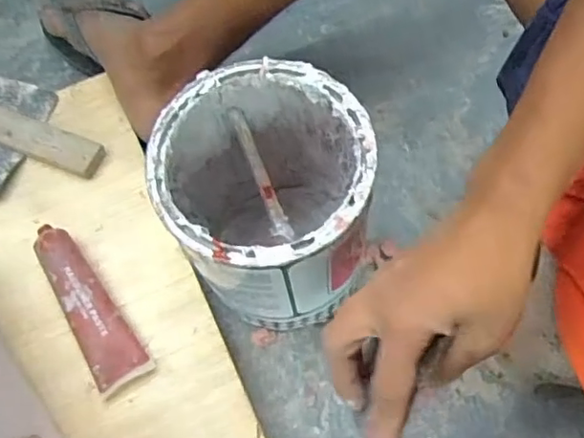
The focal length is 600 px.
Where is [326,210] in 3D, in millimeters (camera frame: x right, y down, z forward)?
(35, -8, 617)

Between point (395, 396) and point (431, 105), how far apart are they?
43.5 centimetres

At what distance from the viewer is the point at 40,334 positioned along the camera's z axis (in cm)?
57.2

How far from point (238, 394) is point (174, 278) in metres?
0.13

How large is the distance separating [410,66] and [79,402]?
51.0 cm

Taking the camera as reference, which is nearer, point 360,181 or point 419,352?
point 419,352

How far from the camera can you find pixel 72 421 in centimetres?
52.4

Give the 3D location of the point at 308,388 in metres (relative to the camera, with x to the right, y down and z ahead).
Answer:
(0.015, 0.161, 0.572)

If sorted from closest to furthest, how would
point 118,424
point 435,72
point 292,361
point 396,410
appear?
point 396,410 → point 118,424 → point 292,361 → point 435,72

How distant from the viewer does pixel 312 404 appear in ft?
1.86

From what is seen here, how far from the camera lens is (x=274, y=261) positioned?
1.342ft

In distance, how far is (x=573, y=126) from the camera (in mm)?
324

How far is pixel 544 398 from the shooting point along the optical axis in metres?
0.55

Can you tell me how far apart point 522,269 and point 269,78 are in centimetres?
24.1

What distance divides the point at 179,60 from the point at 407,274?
1.189 feet

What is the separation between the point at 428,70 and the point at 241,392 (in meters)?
0.43

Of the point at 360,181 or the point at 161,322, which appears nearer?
the point at 360,181

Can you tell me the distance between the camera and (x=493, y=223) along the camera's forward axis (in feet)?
1.08

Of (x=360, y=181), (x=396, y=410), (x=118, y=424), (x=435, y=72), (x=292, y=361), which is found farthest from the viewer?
(x=435, y=72)

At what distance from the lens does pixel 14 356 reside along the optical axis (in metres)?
0.55

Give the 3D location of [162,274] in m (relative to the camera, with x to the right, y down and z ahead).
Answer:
(-0.126, 0.054, 0.586)

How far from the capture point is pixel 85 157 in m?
0.63

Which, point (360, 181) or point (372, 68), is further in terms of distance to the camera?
point (372, 68)
